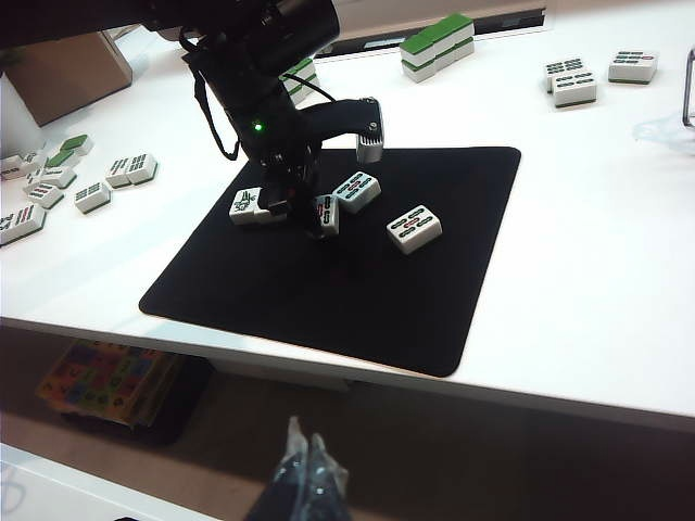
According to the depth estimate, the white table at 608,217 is 17.5 inches from the camera.
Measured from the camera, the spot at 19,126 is 35.4 inches away.
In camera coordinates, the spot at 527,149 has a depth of 21.2 inches.
